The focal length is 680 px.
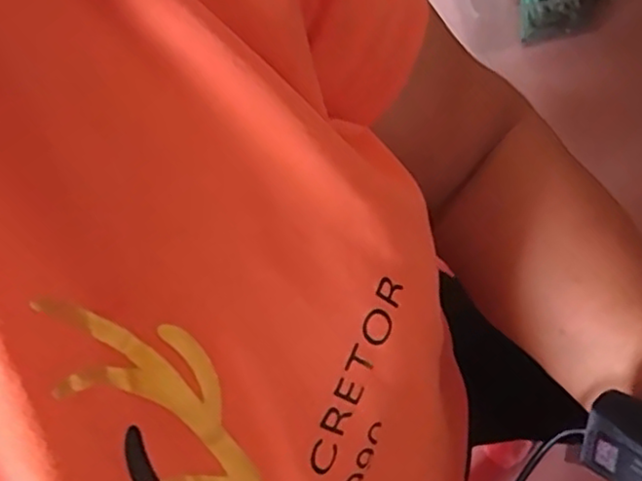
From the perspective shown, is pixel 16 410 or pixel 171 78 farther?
pixel 171 78

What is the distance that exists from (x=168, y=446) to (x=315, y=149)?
0.092 m

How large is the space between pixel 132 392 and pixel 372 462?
9.2 centimetres

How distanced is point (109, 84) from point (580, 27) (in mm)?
1267

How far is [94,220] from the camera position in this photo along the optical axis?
0.175m

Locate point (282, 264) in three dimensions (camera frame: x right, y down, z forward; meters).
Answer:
(-0.010, 0.008, 0.206)

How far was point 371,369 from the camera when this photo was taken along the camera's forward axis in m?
0.224

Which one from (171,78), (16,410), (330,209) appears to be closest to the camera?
(16,410)

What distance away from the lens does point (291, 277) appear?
208 millimetres

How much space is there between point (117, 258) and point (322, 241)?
60 mm

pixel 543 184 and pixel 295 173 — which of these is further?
pixel 543 184

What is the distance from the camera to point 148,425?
183 millimetres

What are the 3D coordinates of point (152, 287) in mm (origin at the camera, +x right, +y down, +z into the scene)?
(-41, 13, 185)

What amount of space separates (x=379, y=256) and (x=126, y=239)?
8.0cm

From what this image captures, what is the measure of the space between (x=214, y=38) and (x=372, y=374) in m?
0.112

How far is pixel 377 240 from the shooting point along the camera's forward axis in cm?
22.4

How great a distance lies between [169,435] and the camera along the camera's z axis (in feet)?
0.610

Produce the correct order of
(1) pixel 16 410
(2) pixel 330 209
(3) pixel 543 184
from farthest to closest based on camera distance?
1. (3) pixel 543 184
2. (2) pixel 330 209
3. (1) pixel 16 410

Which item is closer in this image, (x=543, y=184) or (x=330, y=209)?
(x=330, y=209)

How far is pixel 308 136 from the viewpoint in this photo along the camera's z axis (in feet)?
0.669

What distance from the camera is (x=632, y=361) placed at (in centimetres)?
26.3

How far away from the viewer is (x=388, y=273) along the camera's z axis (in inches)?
8.95

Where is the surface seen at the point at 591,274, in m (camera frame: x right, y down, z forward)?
(0.119, 0.015, 0.281)
